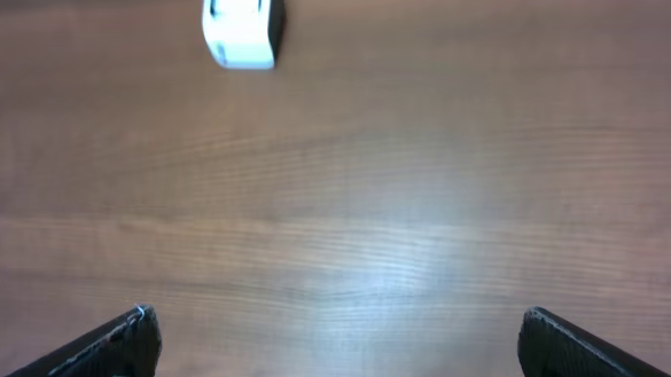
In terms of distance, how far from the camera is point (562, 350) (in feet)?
0.250

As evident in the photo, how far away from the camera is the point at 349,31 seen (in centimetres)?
51.7

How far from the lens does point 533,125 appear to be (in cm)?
42.6

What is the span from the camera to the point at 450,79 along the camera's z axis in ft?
1.523

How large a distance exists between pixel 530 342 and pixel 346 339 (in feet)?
1.042

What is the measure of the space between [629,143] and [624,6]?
19.3 centimetres

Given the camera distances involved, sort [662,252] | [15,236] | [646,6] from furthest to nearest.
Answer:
[15,236], [646,6], [662,252]

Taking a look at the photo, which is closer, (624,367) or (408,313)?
(624,367)

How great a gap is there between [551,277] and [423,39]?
1.076 ft

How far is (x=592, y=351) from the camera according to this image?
68 mm

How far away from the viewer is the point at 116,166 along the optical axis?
0.506m

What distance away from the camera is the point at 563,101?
429mm

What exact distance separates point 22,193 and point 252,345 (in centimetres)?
40.5

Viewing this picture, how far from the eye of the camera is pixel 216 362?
0.396 meters

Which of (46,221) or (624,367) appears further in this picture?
(46,221)

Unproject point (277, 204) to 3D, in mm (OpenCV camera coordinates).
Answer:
(-70, 19, 446)

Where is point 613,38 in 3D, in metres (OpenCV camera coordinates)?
(0.338, -0.183, 0.446)

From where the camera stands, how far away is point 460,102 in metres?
0.451

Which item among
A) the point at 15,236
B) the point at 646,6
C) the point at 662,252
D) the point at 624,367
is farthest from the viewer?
the point at 15,236

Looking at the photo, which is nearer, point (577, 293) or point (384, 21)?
point (577, 293)

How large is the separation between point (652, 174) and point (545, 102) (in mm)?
131

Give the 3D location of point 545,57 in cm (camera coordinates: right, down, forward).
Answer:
(25.8, -16.1, 45.2)

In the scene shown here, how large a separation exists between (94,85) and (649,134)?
2.416 feet
